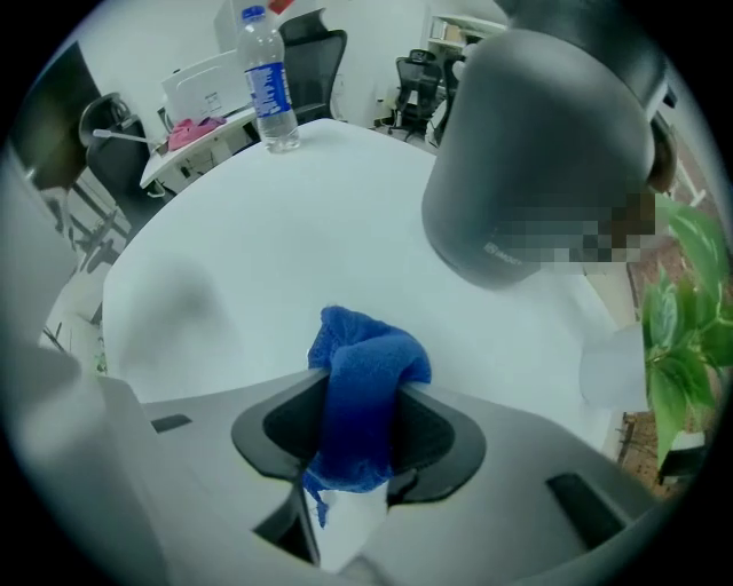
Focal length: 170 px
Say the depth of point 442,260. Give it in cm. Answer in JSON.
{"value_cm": 16.0}
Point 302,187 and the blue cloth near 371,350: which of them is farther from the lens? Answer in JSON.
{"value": "point 302,187"}
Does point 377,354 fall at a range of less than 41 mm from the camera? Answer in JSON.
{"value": false}
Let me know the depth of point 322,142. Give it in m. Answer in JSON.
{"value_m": 0.249}
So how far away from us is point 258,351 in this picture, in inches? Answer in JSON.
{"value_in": 4.6}
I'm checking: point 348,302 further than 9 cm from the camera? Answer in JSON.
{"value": true}
